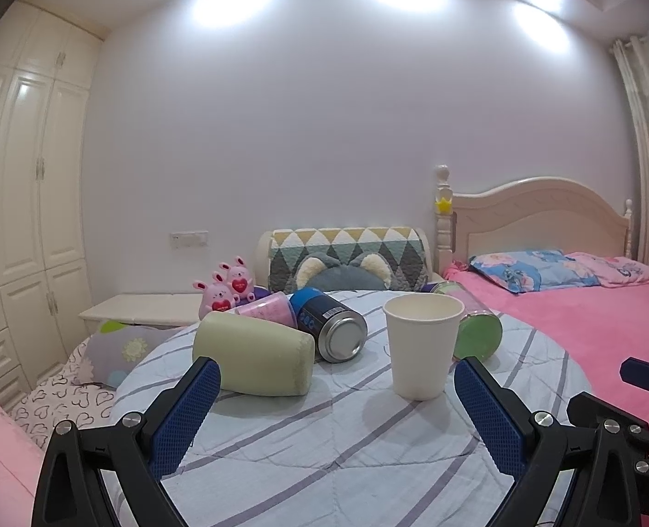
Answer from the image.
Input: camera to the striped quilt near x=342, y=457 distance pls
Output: 16.8 cm from the camera.
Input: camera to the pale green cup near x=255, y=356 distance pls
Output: 23.0 cm from the camera.
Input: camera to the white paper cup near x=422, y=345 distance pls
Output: 21.2 cm from the camera.
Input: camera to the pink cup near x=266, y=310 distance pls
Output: 35.0 cm from the camera.
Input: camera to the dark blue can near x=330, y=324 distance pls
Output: 30.2 cm from the camera.
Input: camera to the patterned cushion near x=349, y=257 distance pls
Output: 115.3 cm from the camera.
